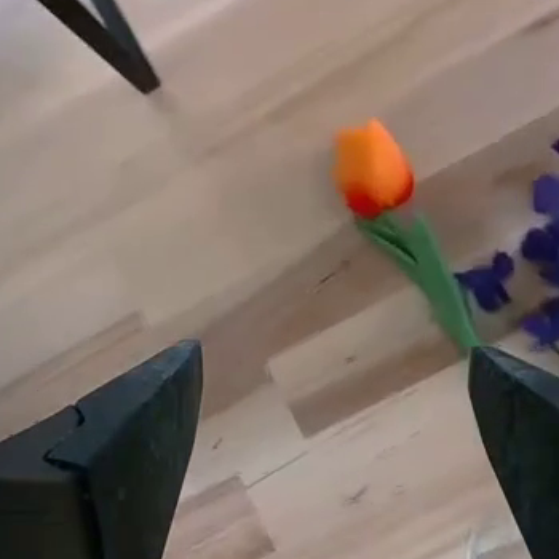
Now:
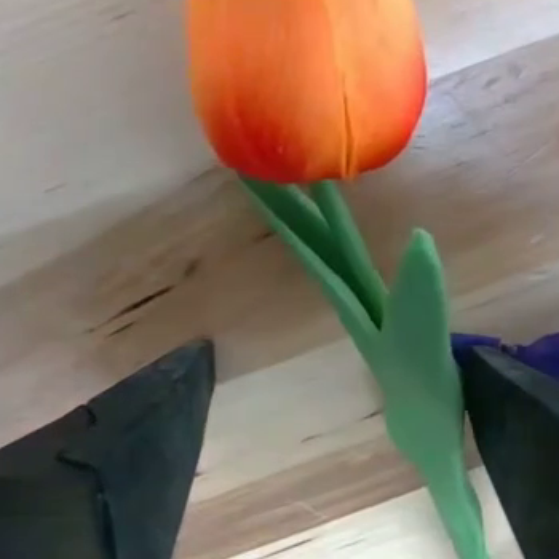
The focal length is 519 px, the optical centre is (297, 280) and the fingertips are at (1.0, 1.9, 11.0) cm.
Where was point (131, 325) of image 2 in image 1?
[321, 290]
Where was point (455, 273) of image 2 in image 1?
[451, 250]
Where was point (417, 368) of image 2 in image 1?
[434, 273]
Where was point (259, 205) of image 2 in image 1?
[366, 232]
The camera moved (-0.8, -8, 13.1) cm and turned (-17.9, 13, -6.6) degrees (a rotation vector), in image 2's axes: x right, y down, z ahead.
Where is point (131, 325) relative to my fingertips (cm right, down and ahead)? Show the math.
In image 1: (321, 290)
Lens distortion: small
With the camera's turn undone = (321, 290) rotated by (17.9, -13, 6.6) degrees = (208, 118)
Shift in y = 118 - 325 = -207 px
Pixels from centre = 118 - 280 = -162 px
Depth = (focal length × move down - pixels from centre × move ahead) / shift = (519 × (-8) - (-162) × 13.1) / (-207) = (-4152 - (-2122.2)) / (-207) = -2029.8 / (-207) = 9.8 cm
Right of the camera = (x - centre x) × depth / focal length = (131 - 297) × 9.8 / 519 = -3.1 cm
Down from the camera = (y - centre y) × depth / focal length = (325 - 280) × 9.8 / 519 = 0.8 cm
From the fingertips = (right, down, depth) - fingertips = (-3.1, 0.8, 9.8) - (1.0, 1.9, 11.0) = (-4.1, -1.1, -1.2) cm
Is that point where the fingertips would close? maybe
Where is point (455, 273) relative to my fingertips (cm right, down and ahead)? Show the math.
In image 1: (451, 250)
Lens distortion: small
With the camera's turn undone = (451, 250) rotated by (17.9, -13, 6.6) degrees = (346, 95)
Shift in y = 95 - 273 = -178 px
Pixels from centre = 95 - 280 = -185 px
Depth = (focal length × move down - pixels from centre × move ahead) / shift = (519 × (-8) - (-185) × 13.1) / (-178) = (-4152 - (-2423.5)) / (-178) = -1728.5 / (-178) = 9.7 cm
Right of the camera = (x - centre x) × depth / focal length = (455 - 297) × 9.7 / 519 = 3.0 cm
Down from the camera = (y - centre y) × depth / focal length = (273 - 280) × 9.7 / 519 = -0.1 cm
From the fingertips = (right, down, depth) - fingertips = (3.0, -0.1, 9.7) - (1.0, 1.9, 11.0) = (2.0, -2.0, -1.3) cm
Is that point where the fingertips would close? no
